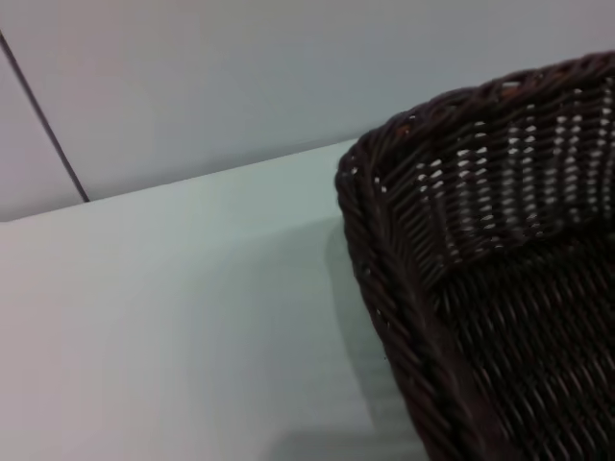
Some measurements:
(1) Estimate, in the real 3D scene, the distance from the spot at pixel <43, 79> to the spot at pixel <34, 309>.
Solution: Roughly 5.3in in a straight line.
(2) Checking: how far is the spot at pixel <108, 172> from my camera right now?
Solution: The camera is 15.8in from the spot at pixel <108, 172>.
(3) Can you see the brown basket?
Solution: Yes
